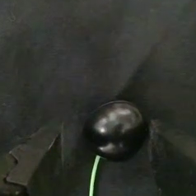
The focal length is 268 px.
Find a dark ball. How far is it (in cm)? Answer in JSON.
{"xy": [137, 134], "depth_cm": 10.6}
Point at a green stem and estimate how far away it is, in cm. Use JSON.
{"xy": [92, 182], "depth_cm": 12.0}
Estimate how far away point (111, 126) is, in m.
0.103
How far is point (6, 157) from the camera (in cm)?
7.1
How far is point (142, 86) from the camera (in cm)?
12.2
